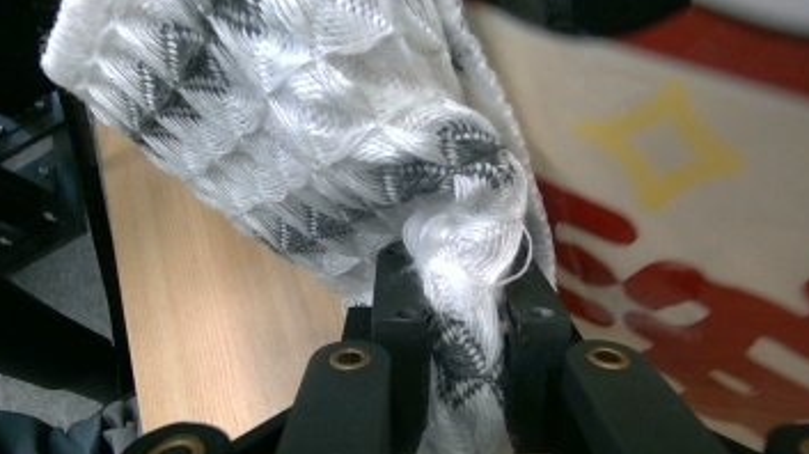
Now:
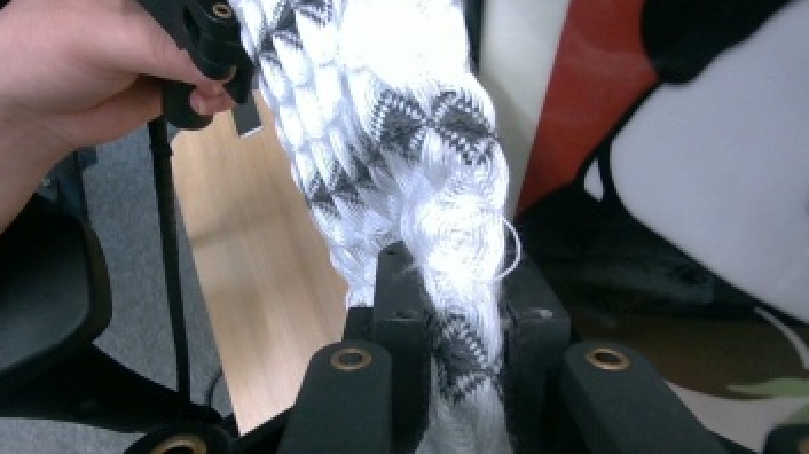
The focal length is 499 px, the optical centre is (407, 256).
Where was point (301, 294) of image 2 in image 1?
hidden
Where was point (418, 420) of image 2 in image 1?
on the gripper
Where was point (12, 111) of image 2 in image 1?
out of view
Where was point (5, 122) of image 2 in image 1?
out of view
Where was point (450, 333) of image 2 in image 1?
moved
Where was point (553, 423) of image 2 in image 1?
on the gripper
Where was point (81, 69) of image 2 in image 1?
out of view
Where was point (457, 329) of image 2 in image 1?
moved
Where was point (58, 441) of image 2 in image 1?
hidden
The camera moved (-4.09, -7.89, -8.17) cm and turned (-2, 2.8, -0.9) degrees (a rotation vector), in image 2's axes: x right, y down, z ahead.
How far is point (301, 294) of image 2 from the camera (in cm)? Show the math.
Same point in image 1: hidden, so can't triangulate
Depth ≈ 34.2 cm
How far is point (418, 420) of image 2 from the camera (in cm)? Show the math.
Same point in image 1: it moves with the camera, so can't triangulate
Depth ≈ 8.1 cm
